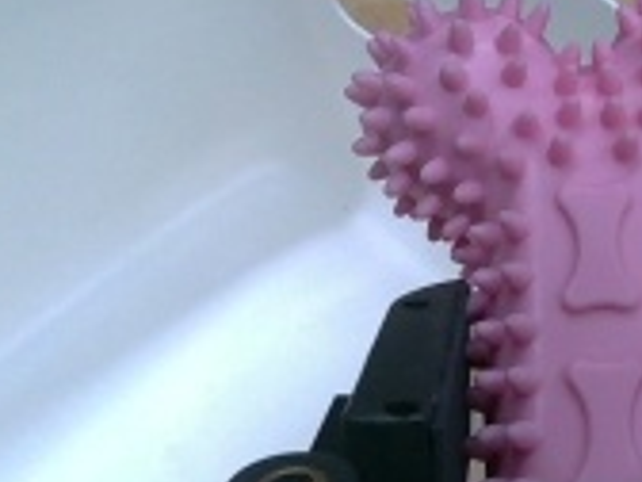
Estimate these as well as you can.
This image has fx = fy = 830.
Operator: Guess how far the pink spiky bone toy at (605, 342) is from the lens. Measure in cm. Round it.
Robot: 8 cm
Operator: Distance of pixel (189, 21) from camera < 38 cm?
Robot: yes
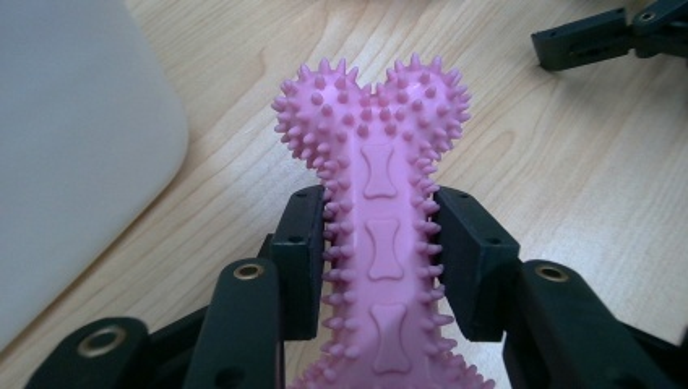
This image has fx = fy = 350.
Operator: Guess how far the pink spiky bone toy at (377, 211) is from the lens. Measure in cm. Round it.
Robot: 8 cm
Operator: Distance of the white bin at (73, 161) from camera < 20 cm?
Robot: yes
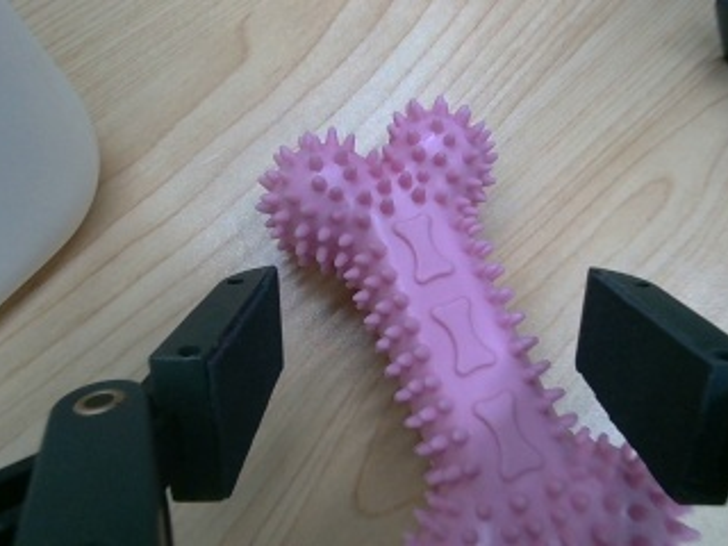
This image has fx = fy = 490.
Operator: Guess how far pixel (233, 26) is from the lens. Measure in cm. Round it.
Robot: 16 cm
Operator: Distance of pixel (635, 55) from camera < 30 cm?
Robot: yes
